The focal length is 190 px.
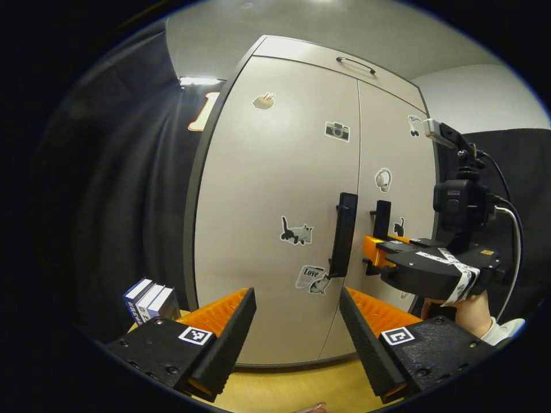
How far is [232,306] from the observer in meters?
0.115

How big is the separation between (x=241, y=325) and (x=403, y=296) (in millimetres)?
418

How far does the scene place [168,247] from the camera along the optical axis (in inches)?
30.61

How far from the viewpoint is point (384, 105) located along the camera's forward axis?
0.309 meters

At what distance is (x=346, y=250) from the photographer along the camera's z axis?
254 mm

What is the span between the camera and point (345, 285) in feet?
0.951

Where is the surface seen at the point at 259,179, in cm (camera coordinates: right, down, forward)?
(-2.5, -4.6, 27.0)

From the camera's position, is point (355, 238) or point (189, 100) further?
point (189, 100)

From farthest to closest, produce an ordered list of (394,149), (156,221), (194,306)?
(156,221) > (394,149) > (194,306)

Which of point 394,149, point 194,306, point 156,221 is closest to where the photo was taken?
point 194,306

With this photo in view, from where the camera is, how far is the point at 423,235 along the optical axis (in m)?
0.313

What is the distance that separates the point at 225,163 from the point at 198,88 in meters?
0.974

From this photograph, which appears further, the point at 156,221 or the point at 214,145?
the point at 156,221

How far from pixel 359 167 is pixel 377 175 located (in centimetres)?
4.3

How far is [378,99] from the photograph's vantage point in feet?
1.011

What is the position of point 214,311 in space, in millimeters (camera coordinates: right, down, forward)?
(-45, 81, 103)

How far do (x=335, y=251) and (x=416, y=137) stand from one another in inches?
14.80

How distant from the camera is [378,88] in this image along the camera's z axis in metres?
0.311

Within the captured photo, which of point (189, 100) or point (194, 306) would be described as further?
point (189, 100)

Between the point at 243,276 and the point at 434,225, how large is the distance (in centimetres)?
44.3

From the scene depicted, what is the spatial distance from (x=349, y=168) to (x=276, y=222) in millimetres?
163

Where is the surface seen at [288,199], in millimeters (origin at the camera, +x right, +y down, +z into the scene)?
(20, -11, 277)

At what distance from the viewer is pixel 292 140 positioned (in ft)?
0.914
